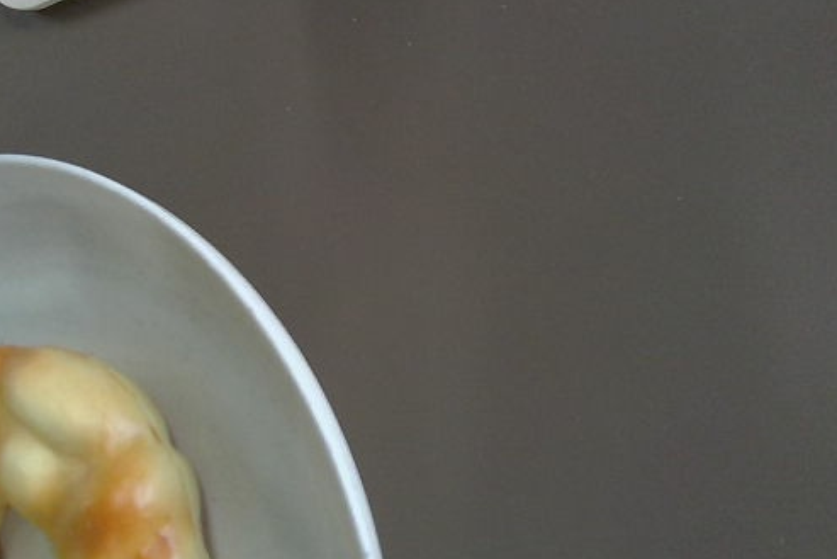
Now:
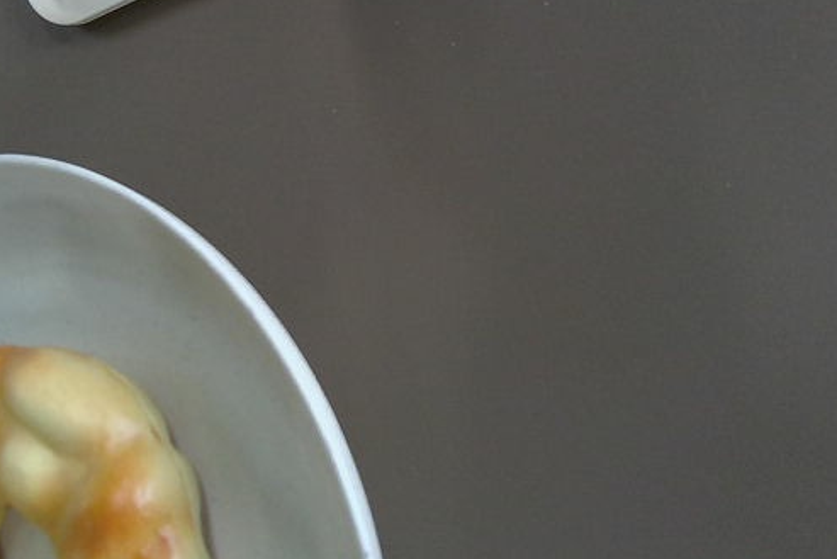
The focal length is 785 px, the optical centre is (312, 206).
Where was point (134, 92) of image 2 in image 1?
[89, 80]
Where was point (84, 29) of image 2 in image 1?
[41, 14]
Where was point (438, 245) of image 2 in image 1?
[384, 246]
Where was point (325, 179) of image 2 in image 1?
[275, 175]
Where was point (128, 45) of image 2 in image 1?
[84, 32]
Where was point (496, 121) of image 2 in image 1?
[446, 123]
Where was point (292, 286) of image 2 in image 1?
hidden
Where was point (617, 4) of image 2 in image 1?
[568, 9]
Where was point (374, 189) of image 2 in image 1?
[323, 187]
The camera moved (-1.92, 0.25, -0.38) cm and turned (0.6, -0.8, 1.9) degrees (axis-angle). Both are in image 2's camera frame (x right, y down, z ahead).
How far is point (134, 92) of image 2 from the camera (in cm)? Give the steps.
Match in image 1: (89, 80)
Lens distortion: small
With the camera's turn undone = (89, 80) rotated by (-0.6, 0.8, -1.9) degrees = (97, 96)
Parallax in x = 97 − 134 = -37 px
Pixels from centre = 97 − 312 = -215 px
Depth = (focal length × move right − pixels from centre × move ahead) / parallax = (785 × (-1.92) − (-215) × (-0.38)) / (-37) = (-1507.2 − 81.7) / (-37) = -1588.9 / (-37) = 42.9 cm
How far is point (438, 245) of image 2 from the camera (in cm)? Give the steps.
Match in image 1: (384, 246)
Lens distortion: small
With the camera's turn undone = (384, 246) rotated by (-0.6, 0.8, -1.9) degrees = (397, 252)
Parallax in x = 397 − 438 = -41 px
Pixels from centre = 397 − 312 = 85 px
Depth = (focal length × move right − pixels from centre × move ahead) / parallax = (785 × (-1.92) − 85 × (-0.38)) / (-41) = (-1507.2 − (-32.3)) / (-41) = -1474.9 / (-41) = 36.0 cm
